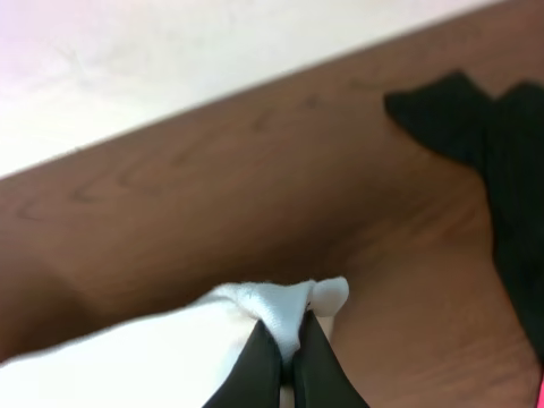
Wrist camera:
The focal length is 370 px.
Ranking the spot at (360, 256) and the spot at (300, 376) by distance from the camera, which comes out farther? spot at (360, 256)
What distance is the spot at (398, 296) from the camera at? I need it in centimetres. 40.7
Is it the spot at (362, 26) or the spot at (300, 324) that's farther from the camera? spot at (362, 26)
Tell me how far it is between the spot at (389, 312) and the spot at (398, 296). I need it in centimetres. 2.1
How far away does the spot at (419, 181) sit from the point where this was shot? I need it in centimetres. 46.0
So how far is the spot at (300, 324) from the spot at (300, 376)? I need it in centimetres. 2.0
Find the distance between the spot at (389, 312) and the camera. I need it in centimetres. 40.3
